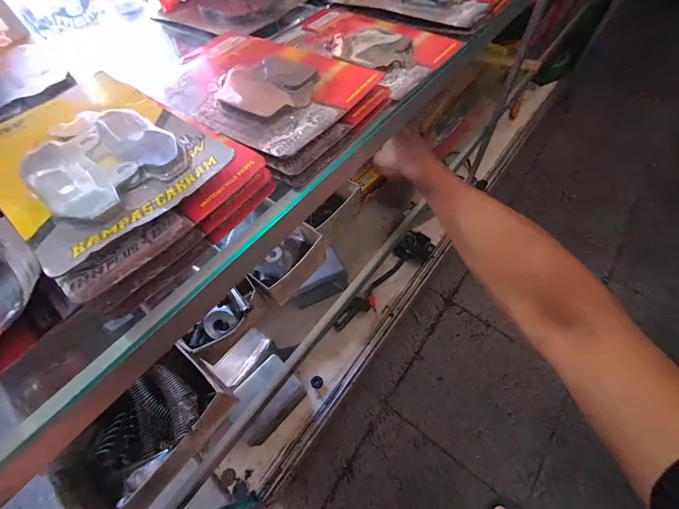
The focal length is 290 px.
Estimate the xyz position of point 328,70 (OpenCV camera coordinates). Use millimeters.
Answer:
(-8, -144, 230)

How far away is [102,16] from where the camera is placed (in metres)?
0.328

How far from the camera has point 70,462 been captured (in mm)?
260

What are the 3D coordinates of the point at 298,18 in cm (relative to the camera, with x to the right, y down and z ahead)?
(-4.4, -25.3, 31.4)

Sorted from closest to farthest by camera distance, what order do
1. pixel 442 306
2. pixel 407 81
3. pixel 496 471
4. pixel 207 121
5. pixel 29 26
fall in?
pixel 207 121, pixel 407 81, pixel 29 26, pixel 496 471, pixel 442 306

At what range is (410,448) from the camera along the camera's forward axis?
0.601m

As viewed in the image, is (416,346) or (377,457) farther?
(416,346)

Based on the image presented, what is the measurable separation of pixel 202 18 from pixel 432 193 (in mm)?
322

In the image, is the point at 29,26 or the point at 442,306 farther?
the point at 442,306

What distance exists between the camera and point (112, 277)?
0.134 meters

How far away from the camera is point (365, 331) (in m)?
0.585

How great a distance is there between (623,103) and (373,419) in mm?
970

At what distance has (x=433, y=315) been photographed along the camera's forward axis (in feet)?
2.411

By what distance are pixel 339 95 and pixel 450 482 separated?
2.265 feet

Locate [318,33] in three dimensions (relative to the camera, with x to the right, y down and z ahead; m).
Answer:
(-0.021, -0.228, 0.303)

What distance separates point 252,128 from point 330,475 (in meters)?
0.658

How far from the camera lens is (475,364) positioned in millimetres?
676

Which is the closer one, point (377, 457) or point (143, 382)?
point (143, 382)

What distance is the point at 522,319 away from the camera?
29.7 centimetres

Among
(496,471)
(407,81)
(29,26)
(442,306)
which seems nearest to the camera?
(407,81)

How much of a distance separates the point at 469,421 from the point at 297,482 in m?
0.375

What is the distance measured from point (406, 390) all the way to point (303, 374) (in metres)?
0.254

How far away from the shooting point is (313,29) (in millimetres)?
309
